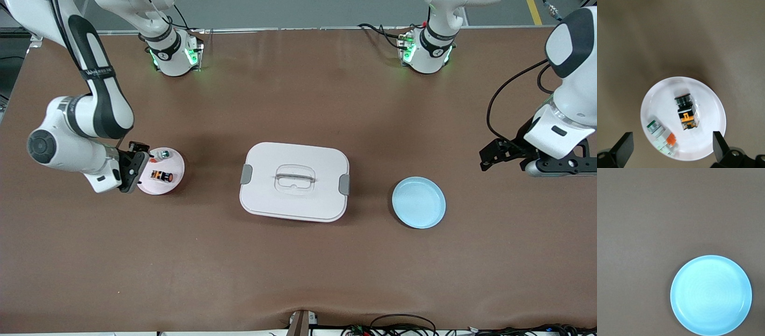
Calculate the distance from the blue plate located at (711, 295) to the surface at (761, 209). Answer in centimetres. Roughly is fine.
Around 23 centimetres
If you stretched a string from the surface at (669, 334) straight to the surface at (616, 235), how long would it be, in centimetres? Roughly is fine.
Around 27 centimetres
I want to know how far the blue plate located at (711, 295) is from the camera. Answer in centimetres. Roughly is fine.
Around 52 centimetres
